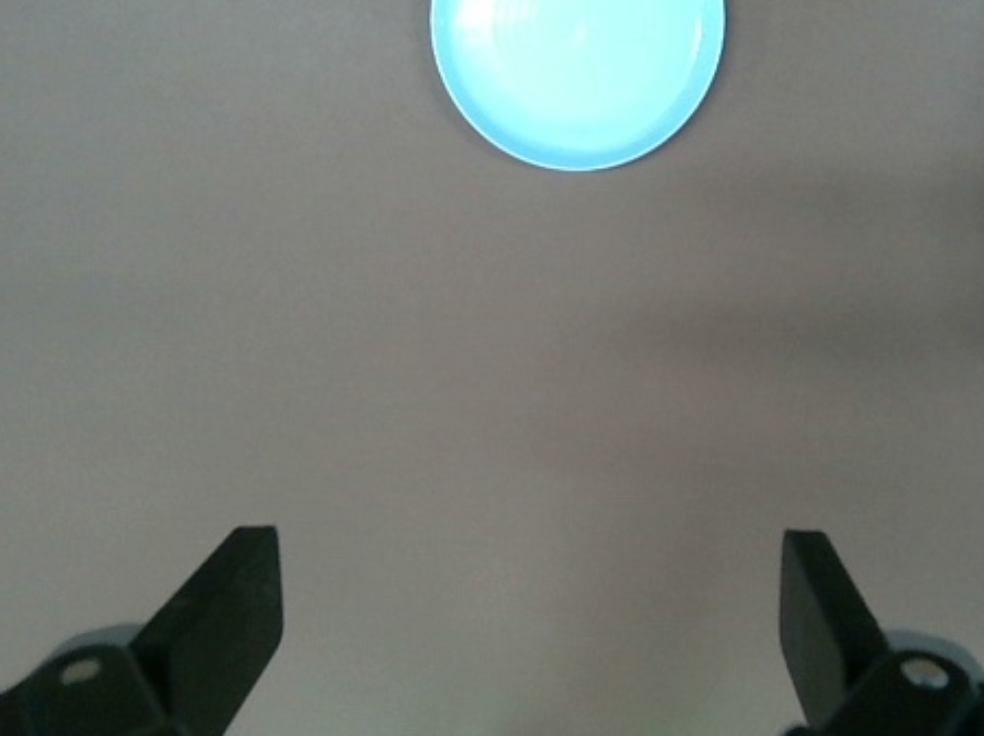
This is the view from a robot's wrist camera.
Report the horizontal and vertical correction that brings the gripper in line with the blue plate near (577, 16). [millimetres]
right: 6 mm, up: 183 mm

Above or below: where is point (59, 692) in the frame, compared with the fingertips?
below

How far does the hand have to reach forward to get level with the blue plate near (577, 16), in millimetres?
~400 mm

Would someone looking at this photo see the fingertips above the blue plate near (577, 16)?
no

